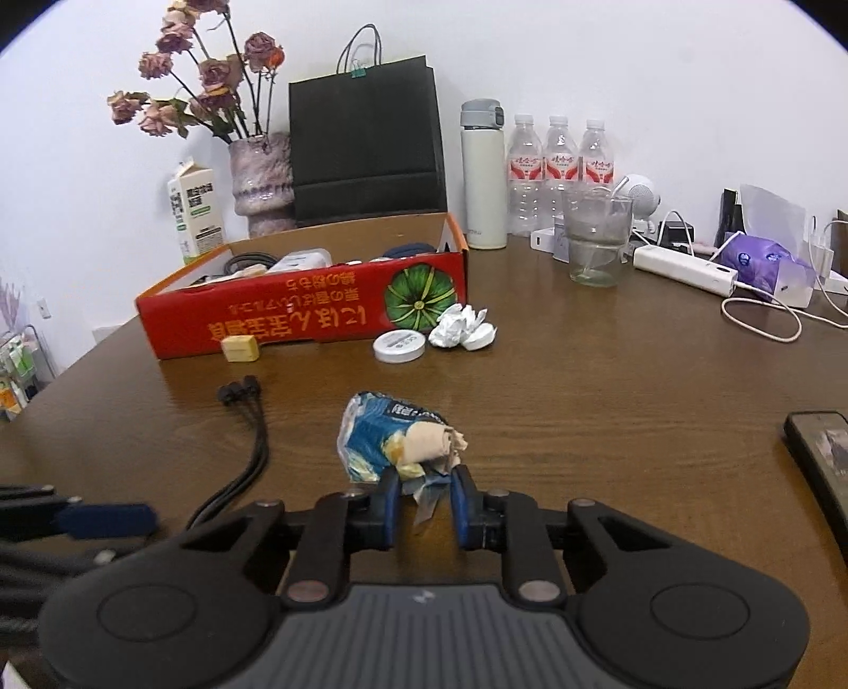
Switching sharp focus from the blue snack wrapper to the white round lid, should the focus distance move nearer or farther?
(A) nearer
(B) farther
Answer: (B)
Is the list [the small yellow block seen at <241, 349>, the blue snack wrapper] already sorted by image x from largest to smallest, with x growing rightward?
(A) no
(B) yes
Answer: (A)
In photo terms, if a rope tied to the small yellow block seen at <241, 349> is pulled leftwards, does the small yellow block seen at <241, 349> move toward the centre or away from the centre?
(A) toward the centre
(B) away from the centre
Answer: (B)
If the blue snack wrapper and the white round lid were slid sideways until both sat on one line of sight from the camera, which would block the view of the other, the blue snack wrapper or the white round lid?
(A) the white round lid
(B) the blue snack wrapper
Answer: (B)
